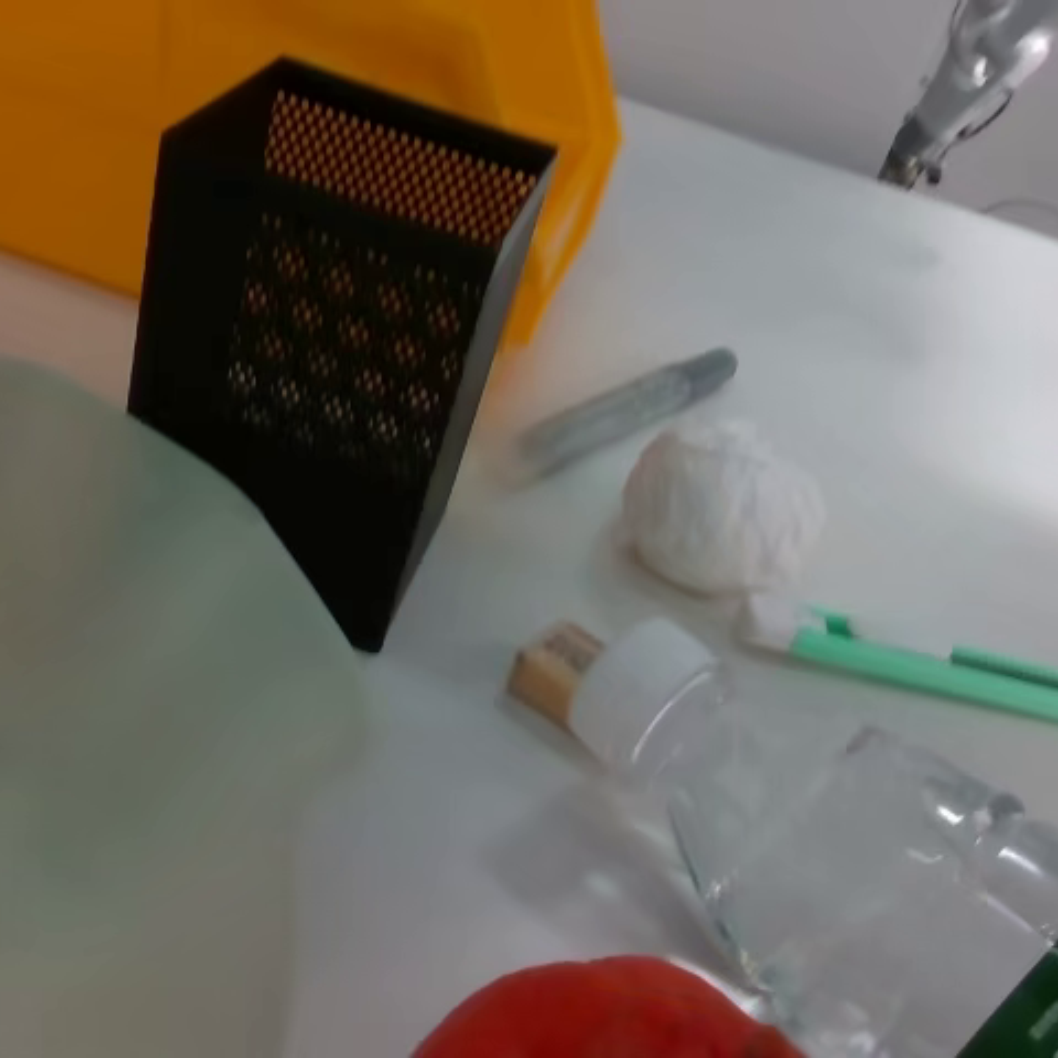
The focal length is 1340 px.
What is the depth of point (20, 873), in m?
0.25
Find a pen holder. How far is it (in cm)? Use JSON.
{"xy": [342, 225], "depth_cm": 26.6}
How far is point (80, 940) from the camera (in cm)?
24.0
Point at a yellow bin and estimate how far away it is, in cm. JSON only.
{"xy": [38, 104], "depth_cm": 40.1}
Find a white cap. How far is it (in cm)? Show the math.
Location: (622, 699)
Opposite edges: (585, 744), (683, 630)
Size in pixels = √((683 - 585)² + (744 - 630)²) = 150 px
Physical size ≈ 3.1 cm
Depth = focal length · physical size / size in pixels = 1340 · 3.1 / 150 = 27.7 cm
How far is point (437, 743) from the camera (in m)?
0.30
